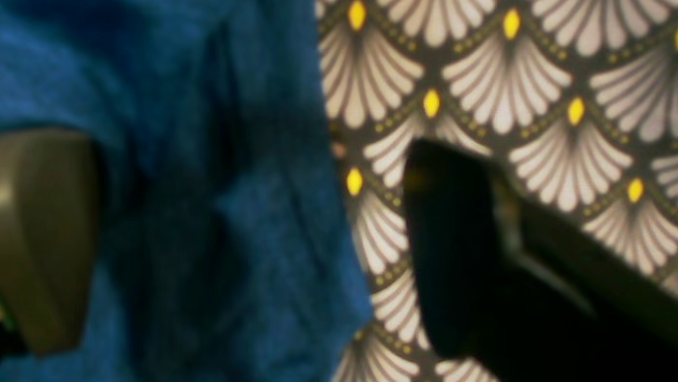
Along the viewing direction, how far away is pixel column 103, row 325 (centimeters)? approximately 10.2 centimeters
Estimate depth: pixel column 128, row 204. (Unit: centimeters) approximately 10.8 centimeters
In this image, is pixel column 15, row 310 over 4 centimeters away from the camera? yes
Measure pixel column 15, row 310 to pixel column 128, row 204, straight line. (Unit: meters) approximately 0.044 meters
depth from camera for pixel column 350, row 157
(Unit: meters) approximately 0.133 meters
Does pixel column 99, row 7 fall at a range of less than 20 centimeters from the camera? yes
